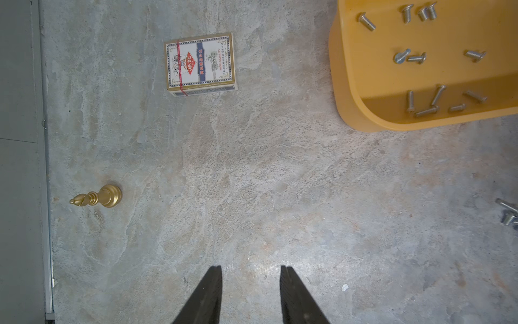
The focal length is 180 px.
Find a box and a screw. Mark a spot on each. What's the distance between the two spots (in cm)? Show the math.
Box: pixel (204, 66), depth ≈ 22.2 cm
Screw: pixel (362, 18), depth ≈ 21.6 cm
Gap in the image plane ≈ 19.8 cm
Depth gap = 22.2 − 21.6 = 0.6 cm
Total distance = √(gap in the image plane² + depth gap²) = √(19.8² + 0.6²) = 19.8 cm
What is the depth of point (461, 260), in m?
0.22
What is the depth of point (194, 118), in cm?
24.2
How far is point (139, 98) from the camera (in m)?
0.25
